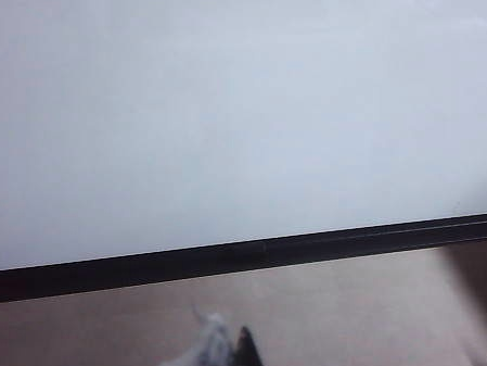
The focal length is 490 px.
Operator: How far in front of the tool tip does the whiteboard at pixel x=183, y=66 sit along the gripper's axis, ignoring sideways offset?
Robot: 0.300 m
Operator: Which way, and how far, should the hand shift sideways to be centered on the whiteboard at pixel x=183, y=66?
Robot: 0.067 m to the left
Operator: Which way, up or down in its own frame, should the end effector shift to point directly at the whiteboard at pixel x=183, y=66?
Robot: down
